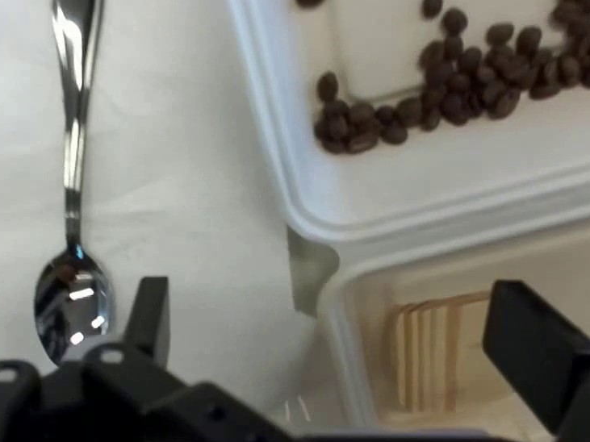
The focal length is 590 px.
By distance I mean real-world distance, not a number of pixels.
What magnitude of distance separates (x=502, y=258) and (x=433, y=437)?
205mm

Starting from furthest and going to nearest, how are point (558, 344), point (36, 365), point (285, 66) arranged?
point (36, 365)
point (285, 66)
point (558, 344)

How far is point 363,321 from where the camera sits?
11.46 inches

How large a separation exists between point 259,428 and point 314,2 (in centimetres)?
18.5

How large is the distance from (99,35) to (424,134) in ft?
0.467

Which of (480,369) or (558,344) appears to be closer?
(558,344)

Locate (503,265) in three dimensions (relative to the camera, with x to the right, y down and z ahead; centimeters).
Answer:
(9.6, 2.1, 29.2)

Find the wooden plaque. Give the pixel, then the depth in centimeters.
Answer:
[428,358], 30.5 centimeters

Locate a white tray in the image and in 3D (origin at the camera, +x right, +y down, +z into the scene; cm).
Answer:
(373,36), at (3.0, -7.3, 24.4)

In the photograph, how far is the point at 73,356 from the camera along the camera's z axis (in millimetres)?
266

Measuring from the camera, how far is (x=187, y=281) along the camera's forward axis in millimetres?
273

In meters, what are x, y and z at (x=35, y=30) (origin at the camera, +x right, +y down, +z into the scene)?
(-0.100, -0.074, 0.220)

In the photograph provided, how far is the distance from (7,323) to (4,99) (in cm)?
11.0

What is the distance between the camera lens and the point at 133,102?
23.7 centimetres

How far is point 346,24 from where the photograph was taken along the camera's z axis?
24.1cm

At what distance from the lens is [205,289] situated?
27.6cm

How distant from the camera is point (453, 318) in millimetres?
298

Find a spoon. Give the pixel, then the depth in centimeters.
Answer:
(73, 149), 24.0 centimeters

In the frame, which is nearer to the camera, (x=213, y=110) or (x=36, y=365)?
(x=213, y=110)

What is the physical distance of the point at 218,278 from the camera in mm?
275
